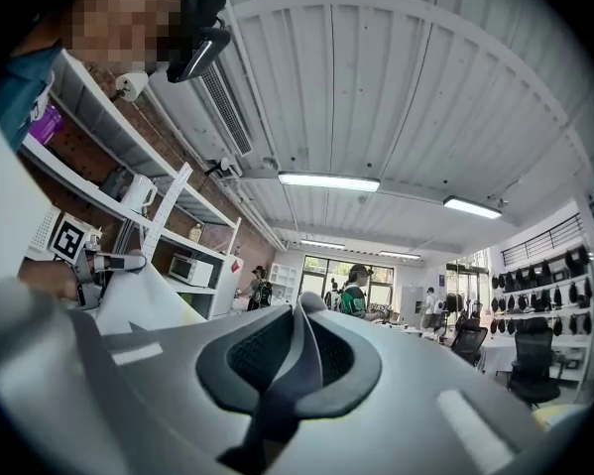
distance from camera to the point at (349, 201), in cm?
Around 262 centimeters.
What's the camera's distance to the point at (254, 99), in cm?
Its depth is about 121 centimeters.
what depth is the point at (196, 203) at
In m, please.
Roughly 1.41 meters from the viewpoint.
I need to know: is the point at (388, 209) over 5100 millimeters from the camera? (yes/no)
no
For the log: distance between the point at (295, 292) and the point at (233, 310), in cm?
The distance is about 284 centimeters.
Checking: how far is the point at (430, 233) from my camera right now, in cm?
Approximately 288 centimeters.
